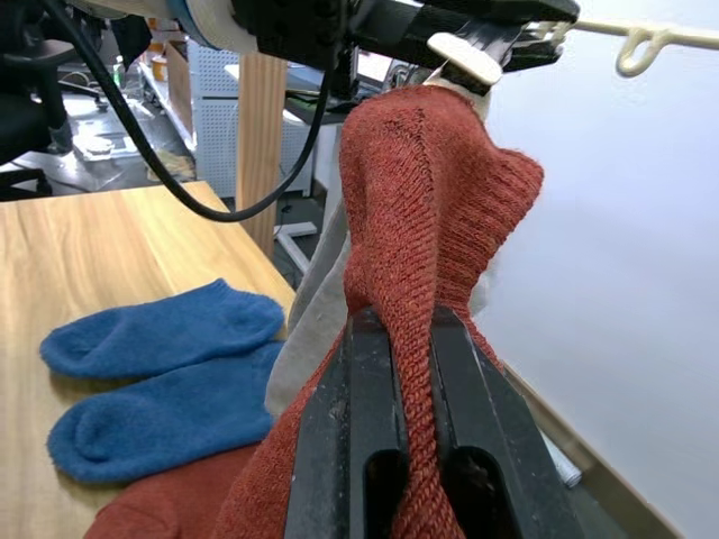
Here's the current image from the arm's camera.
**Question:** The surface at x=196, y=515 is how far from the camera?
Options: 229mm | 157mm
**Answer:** 229mm

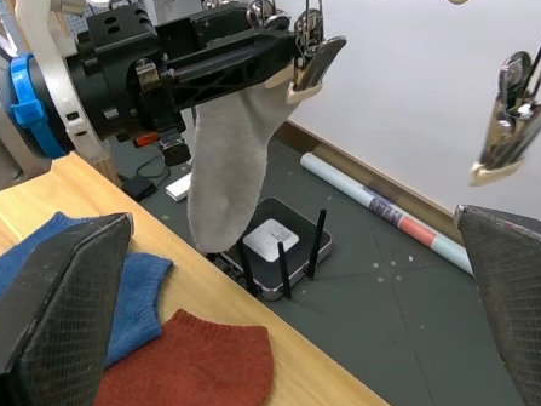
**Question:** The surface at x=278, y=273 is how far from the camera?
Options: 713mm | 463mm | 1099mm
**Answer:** 1099mm

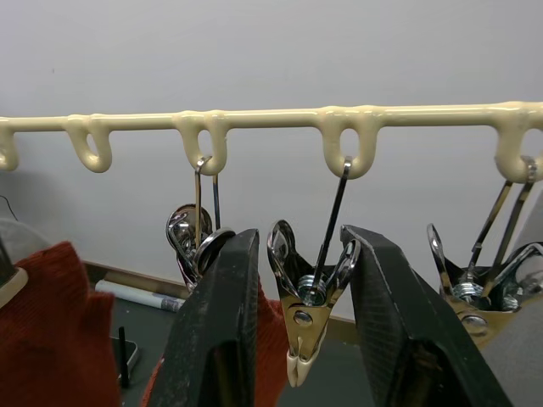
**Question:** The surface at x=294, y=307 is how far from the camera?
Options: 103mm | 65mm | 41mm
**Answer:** 103mm

